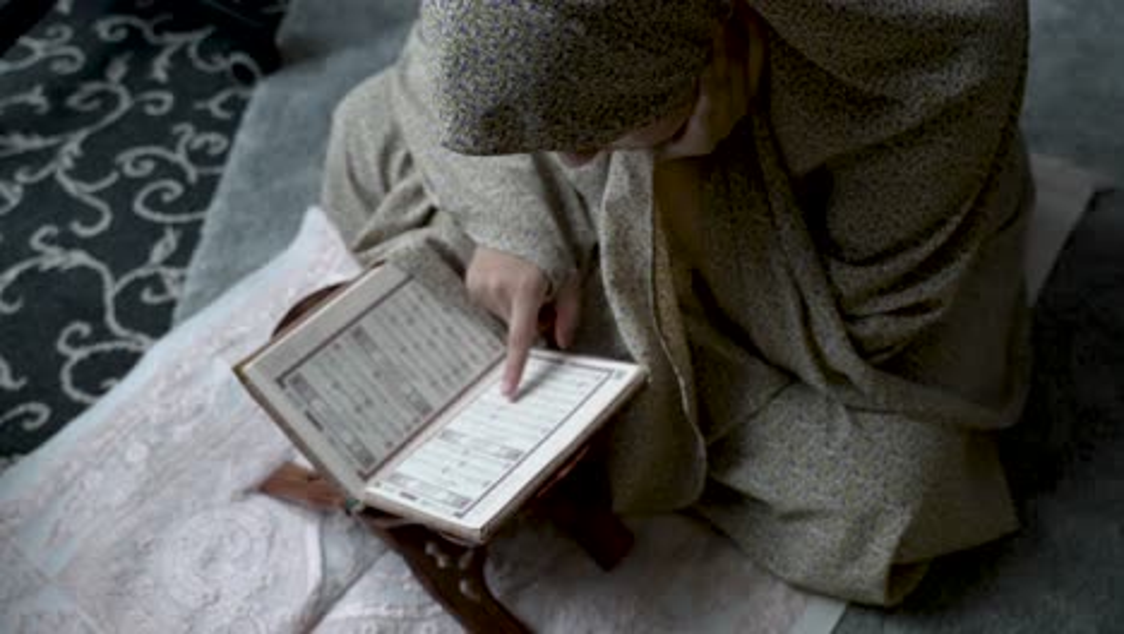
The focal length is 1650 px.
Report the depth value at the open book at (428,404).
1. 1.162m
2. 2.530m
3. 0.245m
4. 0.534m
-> 1
